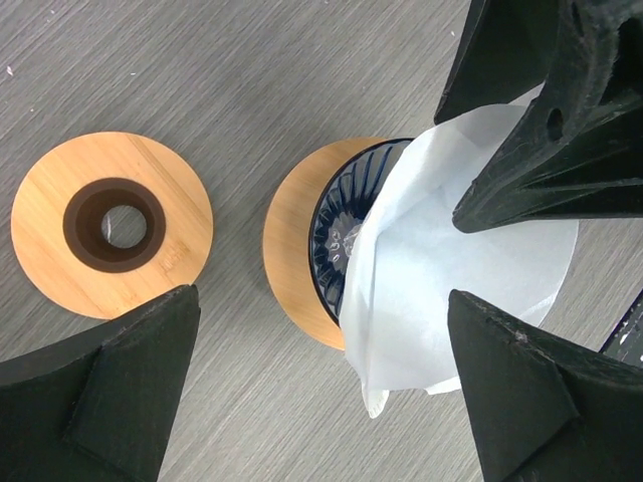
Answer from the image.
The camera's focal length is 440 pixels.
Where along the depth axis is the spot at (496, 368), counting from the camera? Somewhere near 10.6 centimetres.
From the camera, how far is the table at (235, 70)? Somewhere near 31.9 centimetres.
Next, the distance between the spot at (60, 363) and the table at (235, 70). Around 28.0 centimetres.
